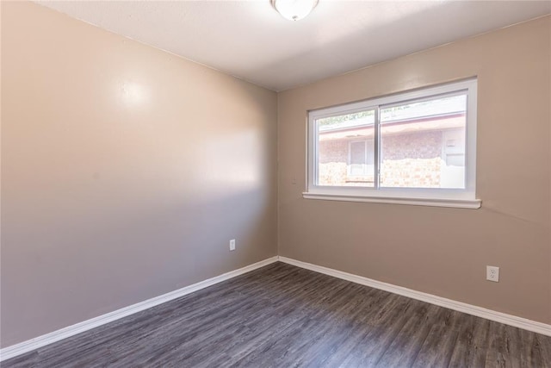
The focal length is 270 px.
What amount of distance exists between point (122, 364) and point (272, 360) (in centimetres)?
94

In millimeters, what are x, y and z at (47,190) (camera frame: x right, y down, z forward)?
(-1591, 48, 1864)

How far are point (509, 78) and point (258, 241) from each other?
2944mm

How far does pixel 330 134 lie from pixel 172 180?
194cm

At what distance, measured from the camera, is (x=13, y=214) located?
174 centimetres

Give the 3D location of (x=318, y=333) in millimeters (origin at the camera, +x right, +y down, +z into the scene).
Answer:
(331, 1135, 2033)

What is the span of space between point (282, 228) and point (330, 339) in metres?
1.86

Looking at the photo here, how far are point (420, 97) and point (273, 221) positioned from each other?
226cm

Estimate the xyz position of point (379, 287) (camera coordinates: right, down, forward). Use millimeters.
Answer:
(1091, 1087, 2807)

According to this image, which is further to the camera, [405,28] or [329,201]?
[329,201]

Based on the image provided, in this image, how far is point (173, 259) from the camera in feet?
8.49

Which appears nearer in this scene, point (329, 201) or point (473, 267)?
point (473, 267)

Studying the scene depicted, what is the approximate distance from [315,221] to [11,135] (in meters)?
2.86

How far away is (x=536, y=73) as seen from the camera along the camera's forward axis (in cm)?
200

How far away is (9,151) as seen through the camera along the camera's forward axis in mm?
1718

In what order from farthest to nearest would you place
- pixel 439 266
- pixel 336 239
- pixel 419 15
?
pixel 336 239 > pixel 439 266 > pixel 419 15

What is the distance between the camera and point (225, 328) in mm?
2080

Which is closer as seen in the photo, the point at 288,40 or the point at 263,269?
the point at 288,40

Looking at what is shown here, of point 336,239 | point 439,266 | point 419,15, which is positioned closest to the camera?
point 419,15

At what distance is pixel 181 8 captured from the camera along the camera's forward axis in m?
1.85

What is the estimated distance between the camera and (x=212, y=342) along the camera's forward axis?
6.28 feet

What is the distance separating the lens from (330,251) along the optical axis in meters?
3.23

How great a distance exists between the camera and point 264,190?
3.54 m
